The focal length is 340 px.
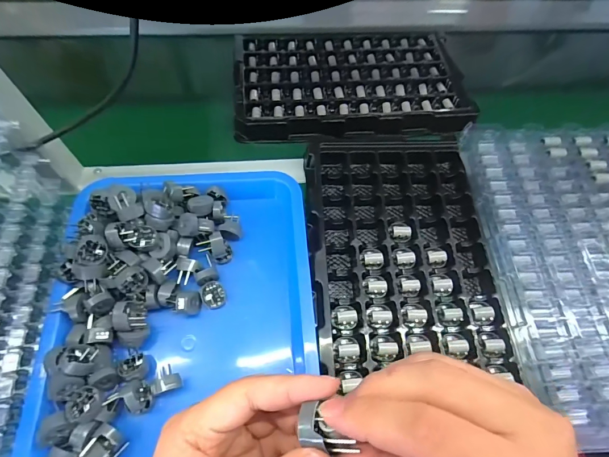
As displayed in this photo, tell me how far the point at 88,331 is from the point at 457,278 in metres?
0.388

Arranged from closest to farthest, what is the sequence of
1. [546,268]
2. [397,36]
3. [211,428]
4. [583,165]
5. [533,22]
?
[211,428] < [546,268] < [583,165] < [397,36] < [533,22]

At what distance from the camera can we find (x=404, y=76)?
21.65 inches

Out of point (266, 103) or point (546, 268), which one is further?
point (266, 103)

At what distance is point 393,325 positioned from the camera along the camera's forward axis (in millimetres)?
365

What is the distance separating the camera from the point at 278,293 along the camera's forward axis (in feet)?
1.267

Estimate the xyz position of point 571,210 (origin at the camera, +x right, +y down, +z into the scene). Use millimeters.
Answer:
(316, -21, 407)

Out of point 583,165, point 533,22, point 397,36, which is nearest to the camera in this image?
point 583,165

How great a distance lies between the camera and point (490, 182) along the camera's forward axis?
43.1 cm

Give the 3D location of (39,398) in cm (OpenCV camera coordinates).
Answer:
(-23.8, 15.3, 30.9)

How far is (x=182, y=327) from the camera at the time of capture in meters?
0.367

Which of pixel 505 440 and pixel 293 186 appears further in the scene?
pixel 293 186

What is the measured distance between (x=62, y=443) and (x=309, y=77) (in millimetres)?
539

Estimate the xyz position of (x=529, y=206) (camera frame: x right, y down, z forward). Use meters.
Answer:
(0.270, -0.027, 0.413)

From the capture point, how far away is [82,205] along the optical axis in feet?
1.285

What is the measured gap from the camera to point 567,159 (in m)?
0.445

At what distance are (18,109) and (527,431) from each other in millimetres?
477

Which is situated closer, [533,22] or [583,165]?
[583,165]

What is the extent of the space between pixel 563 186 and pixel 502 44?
1285 millimetres

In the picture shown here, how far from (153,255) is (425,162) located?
1.193 ft

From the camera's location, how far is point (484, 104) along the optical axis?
5.153 ft

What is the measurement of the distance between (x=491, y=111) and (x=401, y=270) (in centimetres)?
149.0

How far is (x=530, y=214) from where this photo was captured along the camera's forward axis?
1.342ft
